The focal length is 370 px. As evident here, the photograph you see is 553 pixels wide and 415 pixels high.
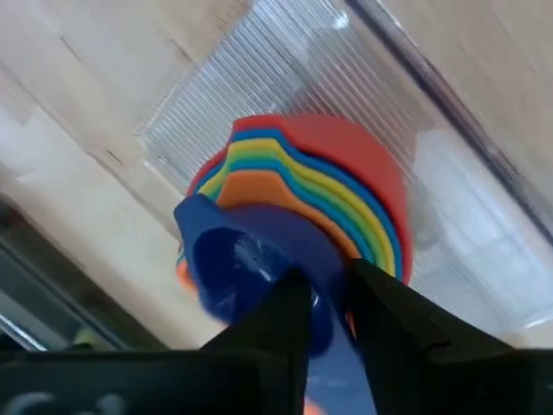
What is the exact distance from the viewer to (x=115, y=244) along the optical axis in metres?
0.255

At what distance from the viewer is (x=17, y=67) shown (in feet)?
0.691

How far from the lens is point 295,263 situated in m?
0.089

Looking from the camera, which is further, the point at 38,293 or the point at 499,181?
the point at 38,293

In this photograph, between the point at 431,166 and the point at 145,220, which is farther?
the point at 145,220

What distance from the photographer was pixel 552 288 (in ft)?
0.557

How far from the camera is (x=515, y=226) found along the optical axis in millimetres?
162

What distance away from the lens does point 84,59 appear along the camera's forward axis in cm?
19.4

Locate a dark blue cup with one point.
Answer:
(225, 256)

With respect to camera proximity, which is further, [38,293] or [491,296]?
[38,293]

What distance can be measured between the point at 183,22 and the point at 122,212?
0.405ft

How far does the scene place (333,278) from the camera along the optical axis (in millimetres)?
93

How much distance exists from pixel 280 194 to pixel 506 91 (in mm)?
104

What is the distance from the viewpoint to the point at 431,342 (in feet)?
0.192

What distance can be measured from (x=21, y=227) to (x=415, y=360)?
0.297 m

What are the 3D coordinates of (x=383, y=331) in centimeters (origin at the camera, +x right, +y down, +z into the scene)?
(2.2, 2.5, 7.4)

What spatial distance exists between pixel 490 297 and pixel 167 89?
0.192 metres

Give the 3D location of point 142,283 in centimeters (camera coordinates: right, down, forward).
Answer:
(-9.4, 5.3, 26.6)
